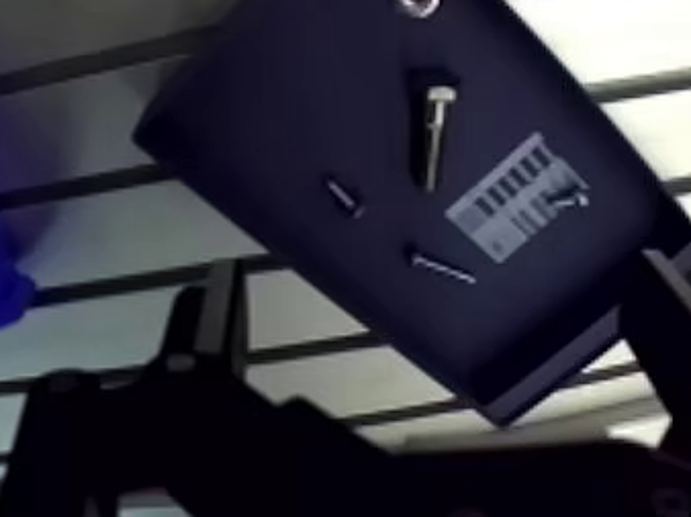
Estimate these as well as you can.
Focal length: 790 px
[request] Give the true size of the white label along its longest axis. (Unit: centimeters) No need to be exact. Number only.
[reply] 5
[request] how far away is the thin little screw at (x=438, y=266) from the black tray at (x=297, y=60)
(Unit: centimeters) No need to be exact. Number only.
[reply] 10
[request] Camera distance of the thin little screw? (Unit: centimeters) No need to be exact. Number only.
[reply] 32
